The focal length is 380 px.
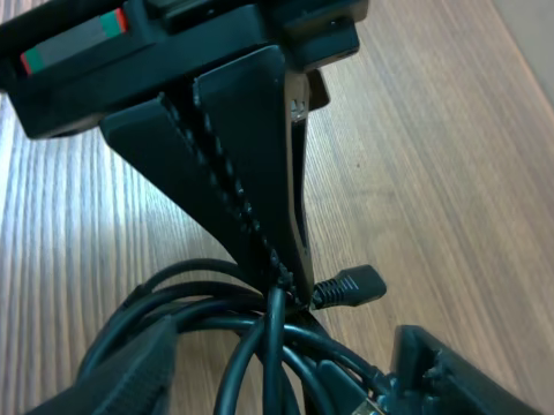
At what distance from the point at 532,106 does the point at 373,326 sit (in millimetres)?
367

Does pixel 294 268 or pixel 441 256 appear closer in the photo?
pixel 294 268

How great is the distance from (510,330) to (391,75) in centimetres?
28.4

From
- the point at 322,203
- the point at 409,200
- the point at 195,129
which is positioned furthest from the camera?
the point at 409,200

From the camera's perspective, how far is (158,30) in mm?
87

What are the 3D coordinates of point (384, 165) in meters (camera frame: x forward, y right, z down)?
(0.361, 0.105, -0.041)

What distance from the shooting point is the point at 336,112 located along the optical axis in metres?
0.372

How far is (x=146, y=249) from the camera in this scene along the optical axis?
0.908 feet

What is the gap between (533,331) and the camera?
32.9cm

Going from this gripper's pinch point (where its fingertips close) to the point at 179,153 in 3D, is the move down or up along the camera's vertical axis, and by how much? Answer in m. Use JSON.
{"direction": "up", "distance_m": 0.048}

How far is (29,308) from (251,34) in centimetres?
24.6

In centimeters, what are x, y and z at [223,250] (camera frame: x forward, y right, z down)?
(29.0, -4.1, 3.3)

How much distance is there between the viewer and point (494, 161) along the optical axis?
1.312 feet

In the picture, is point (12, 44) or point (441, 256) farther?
point (441, 256)

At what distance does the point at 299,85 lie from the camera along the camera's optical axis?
0.374 feet

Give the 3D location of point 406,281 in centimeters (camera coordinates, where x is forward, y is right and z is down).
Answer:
(31.7, 11.2, 6.4)

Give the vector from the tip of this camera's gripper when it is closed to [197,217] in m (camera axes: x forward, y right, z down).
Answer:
(0.015, -0.026, -0.032)

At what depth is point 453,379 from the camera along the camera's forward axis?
6.6 cm

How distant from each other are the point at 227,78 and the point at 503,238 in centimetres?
36.9

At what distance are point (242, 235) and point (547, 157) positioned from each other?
45.7cm

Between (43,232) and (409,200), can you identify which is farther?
(409,200)

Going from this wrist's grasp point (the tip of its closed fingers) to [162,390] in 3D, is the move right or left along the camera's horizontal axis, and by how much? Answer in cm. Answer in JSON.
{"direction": "left", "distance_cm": 3.0}

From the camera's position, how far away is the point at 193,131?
0.098 metres

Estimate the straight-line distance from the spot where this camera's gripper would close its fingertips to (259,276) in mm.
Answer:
32

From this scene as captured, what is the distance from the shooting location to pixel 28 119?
0.099 metres

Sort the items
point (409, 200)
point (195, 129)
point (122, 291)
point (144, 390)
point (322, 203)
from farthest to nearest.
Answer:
point (409, 200)
point (322, 203)
point (122, 291)
point (195, 129)
point (144, 390)

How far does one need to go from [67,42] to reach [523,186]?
0.443m
